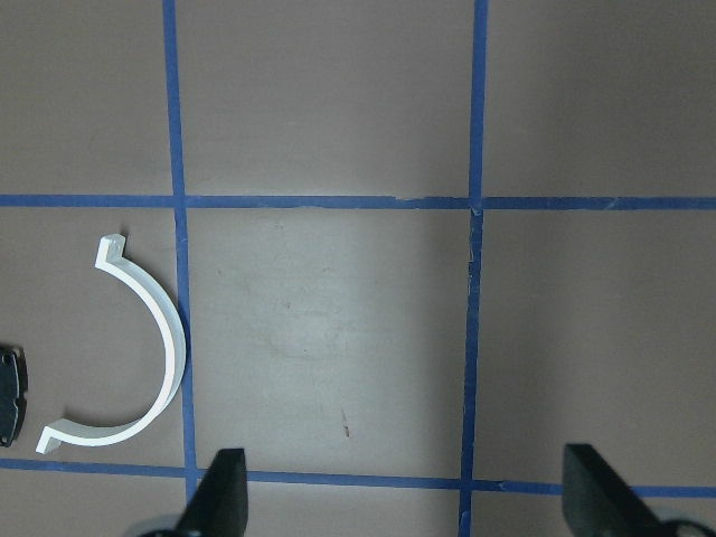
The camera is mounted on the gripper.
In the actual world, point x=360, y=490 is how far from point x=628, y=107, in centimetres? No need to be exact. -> Straight line: 38 centimetres.
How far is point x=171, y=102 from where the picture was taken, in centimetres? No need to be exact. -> The depth is 41 centimetres.
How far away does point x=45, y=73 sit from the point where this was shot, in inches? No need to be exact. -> Close to 16 inches.
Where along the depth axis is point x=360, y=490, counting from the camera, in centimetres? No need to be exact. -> The depth is 45 centimetres.
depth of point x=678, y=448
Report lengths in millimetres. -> The depth is 426 millimetres.
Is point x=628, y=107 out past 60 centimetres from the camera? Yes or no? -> No.
